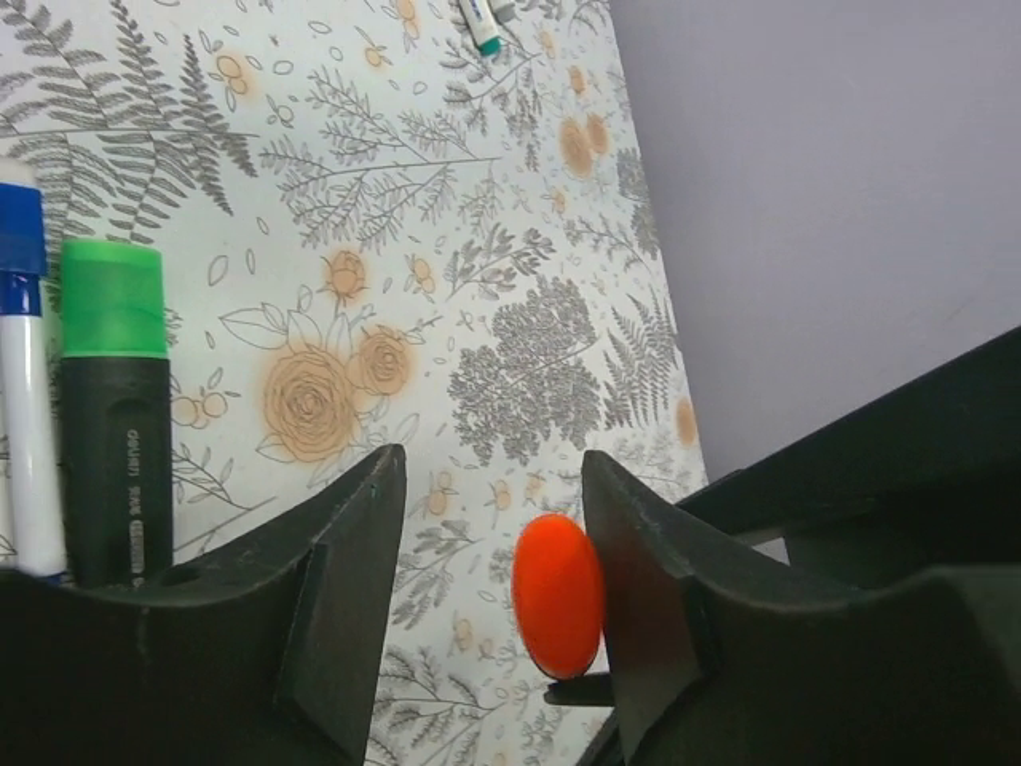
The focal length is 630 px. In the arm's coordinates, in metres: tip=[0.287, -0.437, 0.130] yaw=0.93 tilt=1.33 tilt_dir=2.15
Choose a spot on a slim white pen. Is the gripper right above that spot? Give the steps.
Slim white pen: pixel (40, 549)
Where the gripper would land: (240, 491)
Gap right in the image: about -0.056 m
Gap up in the image: about -0.020 m
Image right, in the arm's axes = (cos(yaw), sin(yaw)) = (cos(0.93), sin(0.93)) = (0.598, 0.802)
Image up, in the arm's axes = (-sin(yaw), cos(yaw)) = (-0.802, 0.598)
Move = gap right * image right + gap up * image up = -0.056 * (0.598, 0.802) + (-0.020) * (-0.802, 0.598) = (-0.017, -0.057) m
Goal = tip + move = (0.287, -0.437) + (-0.017, -0.057) = (0.270, -0.494) m
Distance to move = sqrt((-0.017)^2 + (-0.057)^2) = 0.059 m
Lined up (within 0.02 m)? 0.059 >= 0.02, so no
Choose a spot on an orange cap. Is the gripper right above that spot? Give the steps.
Orange cap: pixel (559, 575)
Where the gripper would land: (240, 491)
Gap right in the image: about -0.016 m, after correcting for the viewing angle (in raw pixels, the point is right of the landing spot)
Gap up in the image: about -0.024 m
Image right, in the arm's axes = (cos(yaw), sin(yaw)) = (cos(0.93), sin(0.93)) = (0.598, 0.802)
Image up, in the arm's axes = (-sin(yaw), cos(yaw)) = (-0.802, 0.598)
Move = gap right * image right + gap up * image up = -0.016 * (0.598, 0.802) + (-0.024) * (-0.802, 0.598) = (0.010, -0.027) m
Goal = tip + move = (0.287, -0.437) + (0.010, -0.027) = (0.297, -0.464) m
Distance to move = sqrt(0.010^2 + (-0.027)^2) = 0.029 m
Lined up (within 0.02 m)? 0.029 >= 0.02, so no
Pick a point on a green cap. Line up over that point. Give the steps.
Green cap: pixel (112, 280)
Where the gripper would land: (240, 491)
Gap right in the image: about -0.056 m
Gap up in the image: about 0.052 m
Image right, in the arm's axes = (cos(yaw), sin(yaw)) = (cos(0.93), sin(0.93)) = (0.598, 0.802)
Image up, in the arm's axes = (-sin(yaw), cos(yaw)) = (-0.802, 0.598)
Move = gap right * image right + gap up * image up = -0.056 * (0.598, 0.802) + 0.052 * (-0.802, 0.598) = (-0.075, -0.014) m
Goal = tip + move = (0.287, -0.437) + (-0.075, -0.014) = (0.212, -0.451) m
Distance to move = sqrt((-0.075)^2 + (-0.014)^2) = 0.076 m
Lined up already (within 0.02 m)? 0.076 >= 0.02, so no
